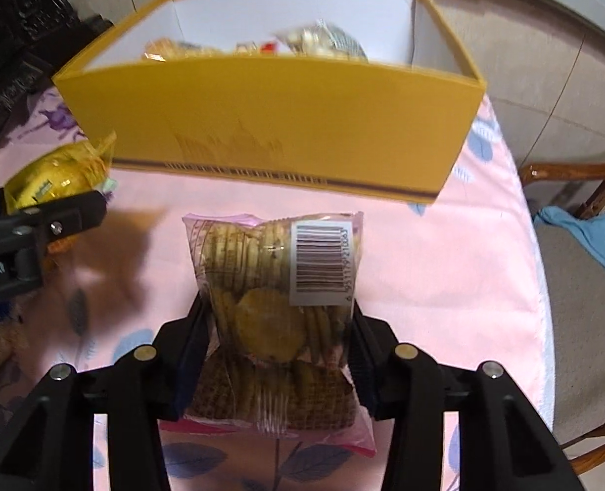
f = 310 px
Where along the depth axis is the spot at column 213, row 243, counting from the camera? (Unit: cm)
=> 10.0 centimeters
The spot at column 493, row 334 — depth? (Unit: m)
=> 0.184 meters
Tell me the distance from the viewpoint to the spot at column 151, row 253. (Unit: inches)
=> 8.7 inches
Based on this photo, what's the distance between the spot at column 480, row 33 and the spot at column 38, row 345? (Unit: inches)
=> 27.0 inches
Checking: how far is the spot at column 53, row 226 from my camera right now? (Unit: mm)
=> 92 millimeters
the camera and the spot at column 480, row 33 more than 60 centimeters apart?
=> nope
